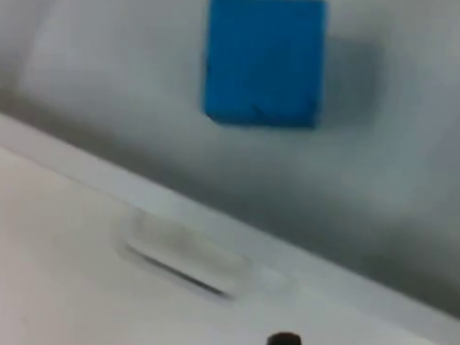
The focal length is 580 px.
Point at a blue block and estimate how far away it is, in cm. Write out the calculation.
Pixel: (267, 39)
Edges: (207, 57), (323, 63)
Apparent size = √((323 − 207)² + (63 − 57)²) = 116 px
Physical size ≈ 4.8 cm
Depth = focal length × physical size / apparent size = 580 × 4.8 / 116 = 24.0 cm
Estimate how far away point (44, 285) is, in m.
0.29
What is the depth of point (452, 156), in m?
0.30
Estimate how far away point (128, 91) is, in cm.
29.7
